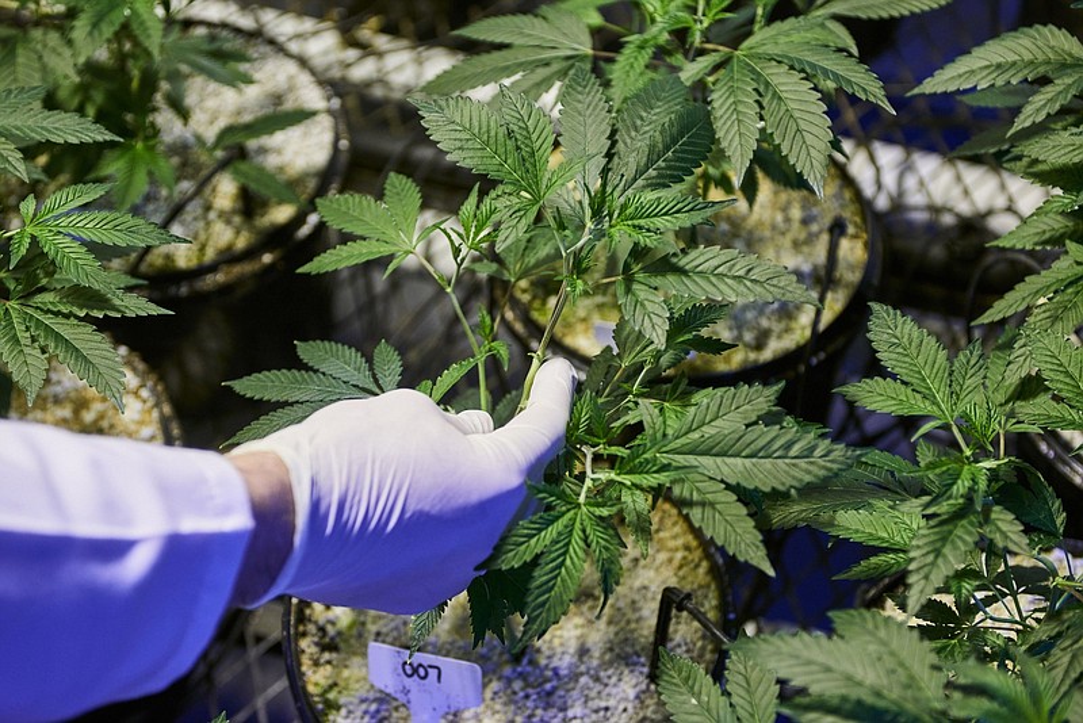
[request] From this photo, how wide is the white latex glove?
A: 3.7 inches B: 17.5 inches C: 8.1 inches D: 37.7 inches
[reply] A: 3.7 inches
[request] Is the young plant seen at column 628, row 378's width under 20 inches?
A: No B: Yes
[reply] B: Yes
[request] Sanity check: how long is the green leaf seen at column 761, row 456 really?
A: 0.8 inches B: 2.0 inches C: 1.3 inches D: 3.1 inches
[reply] D: 3.1 inches
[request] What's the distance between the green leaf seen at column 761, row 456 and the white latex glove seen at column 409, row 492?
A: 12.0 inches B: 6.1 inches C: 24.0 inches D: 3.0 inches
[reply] B: 6.1 inches
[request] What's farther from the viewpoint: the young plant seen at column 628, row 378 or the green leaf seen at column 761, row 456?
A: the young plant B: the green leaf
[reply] A: the young plant
